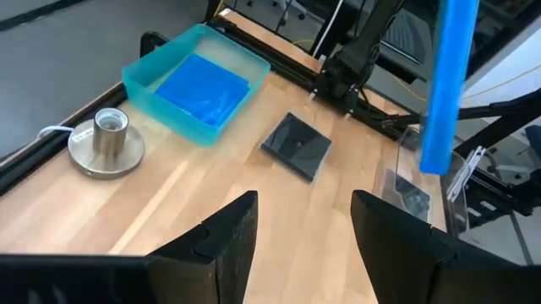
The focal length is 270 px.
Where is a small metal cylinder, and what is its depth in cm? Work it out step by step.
Pixel: (110, 118)
Endpoints: (109, 156), (111, 108)
Size in pixels = √((111 − 109)² + (156 − 108)²) = 48 px
Physical size ≈ 6.9 cm
Distance = focal length × physical size ÷ size in pixels = 270 × 6.9 ÷ 48 = 38.8 cm
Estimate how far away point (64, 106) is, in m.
1.348
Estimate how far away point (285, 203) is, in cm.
49.1
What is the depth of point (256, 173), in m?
0.506
